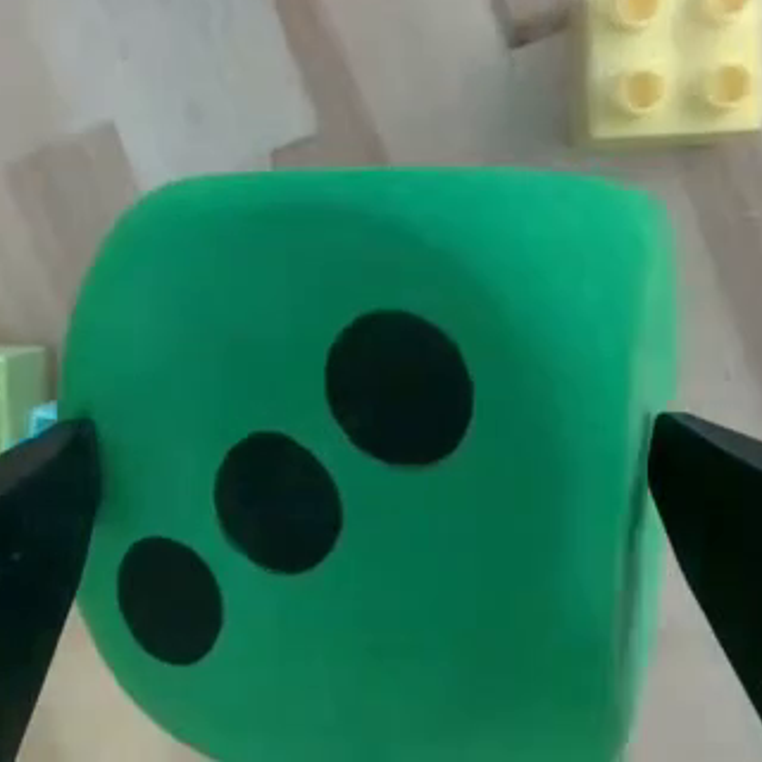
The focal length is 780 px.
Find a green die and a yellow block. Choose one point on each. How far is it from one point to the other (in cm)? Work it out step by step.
Green die: at (367, 353), depth ≈ 8.9 cm
Yellow block: at (670, 58), depth ≈ 14.3 cm
Offset across the image ≈ 8.0 cm
Depth offset = 14.3 − 8.9 = 5.4 cm
Straight-line distance = √(offset across the image² + depth offset²) = √(8.0² + 5.4²) = 9.7 cm
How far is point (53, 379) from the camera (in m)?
0.18
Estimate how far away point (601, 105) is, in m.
0.14
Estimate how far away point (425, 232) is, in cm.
8.7
